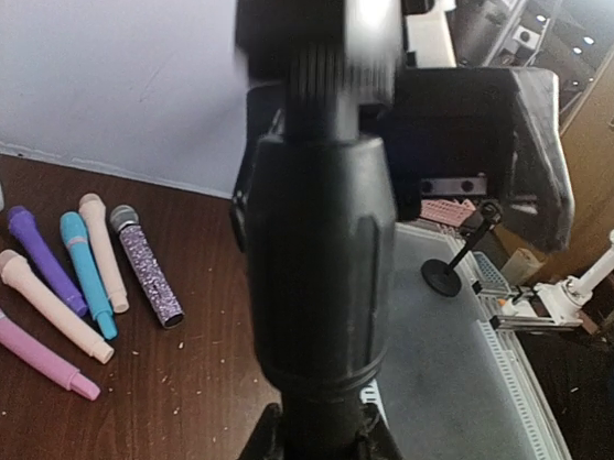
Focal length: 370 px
In the depth comparison of the spot at pixel column 603, row 157 and the spot at pixel column 564, row 404, the closer one is the spot at pixel column 564, row 404.
The spot at pixel column 104, row 263 appears at a camera distance of 51 cm.
In this image, the depth of the spot at pixel column 413, row 426 is roughly 53 cm.
Of the spot at pixel column 74, row 200 and the spot at pixel column 57, row 413, the lower depth value goes to the spot at pixel column 57, row 413.
distance from the spot at pixel column 104, row 263 to the spot at pixel column 74, row 200 is roughly 19 cm
Seen from the camera, the spot at pixel column 10, row 159 lies at a depth of 61 cm.
The spot at pixel column 603, row 157 and the spot at pixel column 564, row 404 sit about 217 cm from each other.
